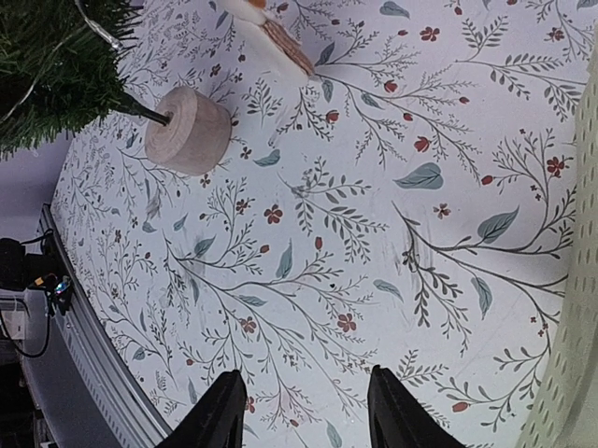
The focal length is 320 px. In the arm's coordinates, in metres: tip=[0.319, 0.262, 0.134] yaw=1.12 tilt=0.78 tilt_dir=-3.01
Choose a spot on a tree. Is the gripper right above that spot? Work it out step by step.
Tree: pixel (50, 50)
Spot straight below the gripper: (393, 327)
Gap right in the picture ≈ -0.117 m
Gap up in the picture ≈ 0.150 m
Picture right, in the arm's axes = (cos(yaw), sin(yaw)) = (cos(1.12), sin(1.12)) = (0.436, 0.900)
Picture up, in the arm's axes = (-sin(yaw), cos(yaw)) = (-0.900, 0.436)
Move = gap right × picture right + gap up × picture up = -0.117 × (0.436, 0.900) + 0.150 × (-0.900, 0.436) = (-0.186, -0.040) m
Goal = tip + move = (0.319, 0.262) + (-0.186, -0.040) = (0.133, 0.222) m
Length of the move = √((-0.186)² + (-0.040)²) = 0.190 m
Lined up (within 0.02 m)? 0.190 ≥ 0.02, so no
